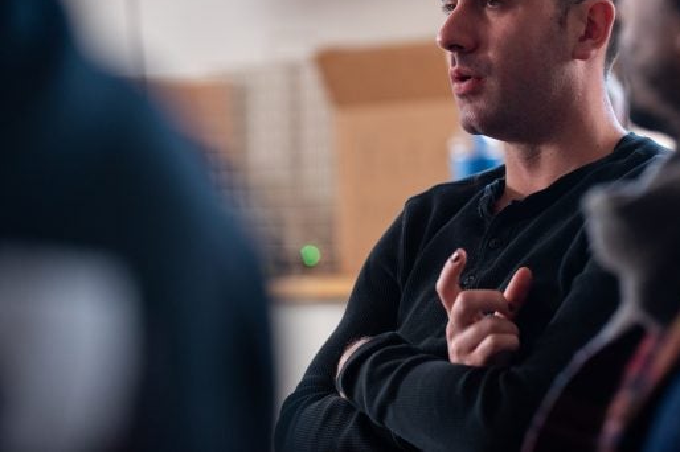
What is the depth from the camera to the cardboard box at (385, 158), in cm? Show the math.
Opposite edges: (326, 47), (353, 274)
Real span across the view: about 34.8 cm
Span in pixels = sqrt((353 - 326)^2 + (274 - 47)^2) = 229 px
Focal length: about 2150 px
Distance from the camera = focal length * real span / span in pixels = 2150 * 34.8 / 229 = 326.7 cm
